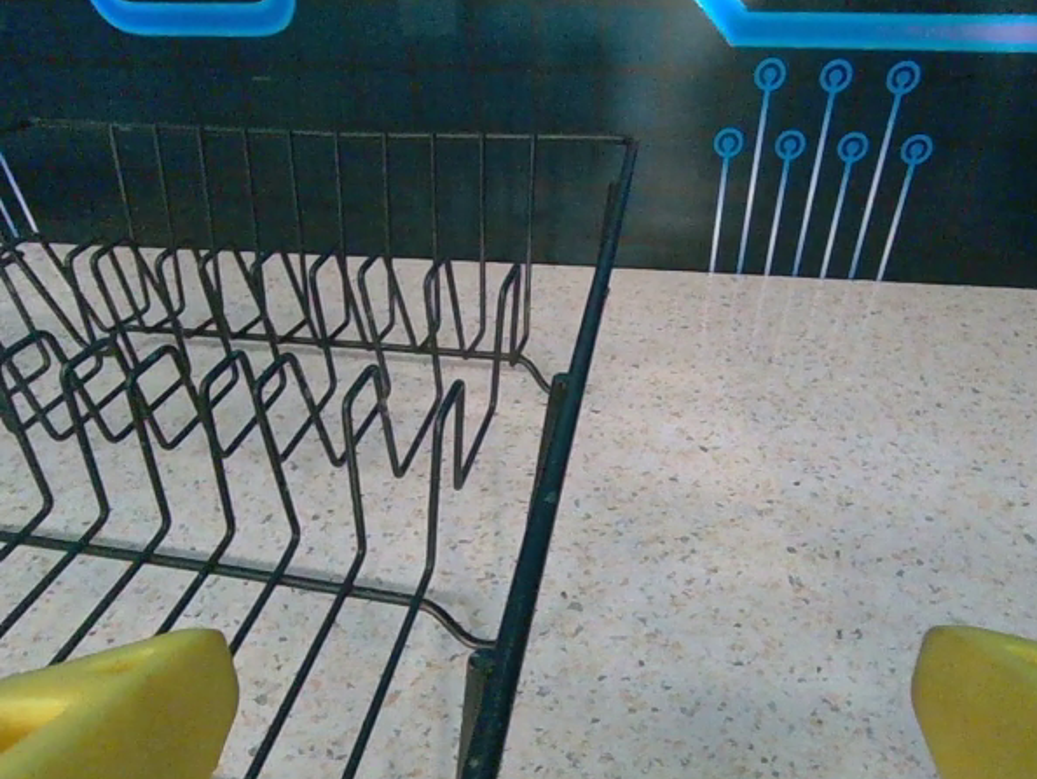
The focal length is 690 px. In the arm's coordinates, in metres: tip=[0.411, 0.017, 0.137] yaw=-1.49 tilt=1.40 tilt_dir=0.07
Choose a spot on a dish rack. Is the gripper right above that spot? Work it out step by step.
Dish rack: at (164, 334)
Going straight down, the gripper lands: below the image
Gap right in the image ≈ -0.239 m
Gap up in the image ≈ 0.302 m
Image right, in the arm's axes = (cos(yaw), sin(yaw)) = (cos(-1.49), sin(-1.49)) = (0.081, -0.997)
Image up, in the arm's axes = (-sin(yaw), cos(yaw)) = (0.997, 0.081)
Move = gap right × image right + gap up × image up = -0.239 × (0.081, -0.997) + 0.302 × (0.997, 0.081) = (0.282, 0.263) m
Target = tip + move = (0.411, 0.017) + (0.282, 0.263) = (0.693, 0.280) m
Distance to move = √(0.282² + 0.263²) = 0.386 m
Lined up (within 0.02 m)? 0.386 ≥ 0.02, so no
